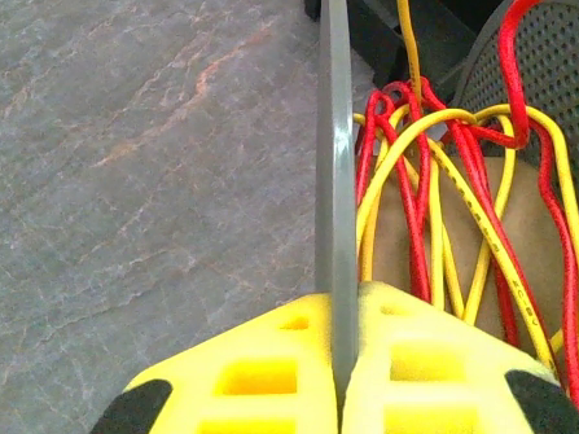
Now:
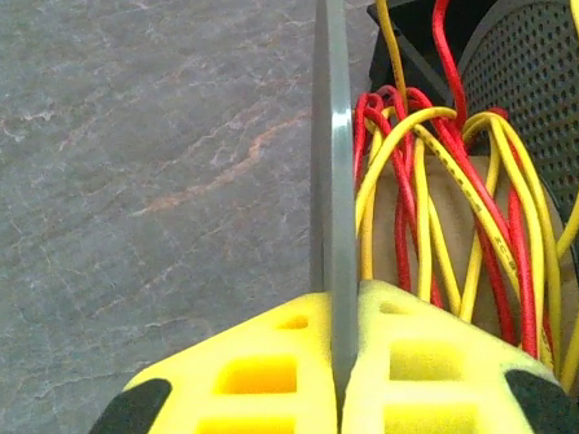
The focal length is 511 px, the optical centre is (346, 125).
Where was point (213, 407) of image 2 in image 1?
on the gripper
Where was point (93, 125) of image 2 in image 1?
[35, 85]
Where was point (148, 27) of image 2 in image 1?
out of view
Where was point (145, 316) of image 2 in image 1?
[127, 255]
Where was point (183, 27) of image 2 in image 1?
out of view
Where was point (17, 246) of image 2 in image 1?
out of view
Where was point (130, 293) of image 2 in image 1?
[108, 237]
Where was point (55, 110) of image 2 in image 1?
out of view
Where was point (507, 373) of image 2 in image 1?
on the gripper
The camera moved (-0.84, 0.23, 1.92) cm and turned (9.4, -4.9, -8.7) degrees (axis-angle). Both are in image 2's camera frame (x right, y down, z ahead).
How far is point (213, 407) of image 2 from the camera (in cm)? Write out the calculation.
Same point in image 1: it moves with the camera, so can't triangulate
Depth by eye ≈ 5.8 cm
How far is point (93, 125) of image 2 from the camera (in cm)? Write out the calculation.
Same point in image 1: (35, 85)
Lens distortion: small
Without the rotation = (35, 85) rotated by (-9.4, 4.9, 8.7) degrees = (96, 128)
Parallax in x = 96 - 93 = 3 px, too small to triangulate
Depth by eye ≈ 39.3 cm
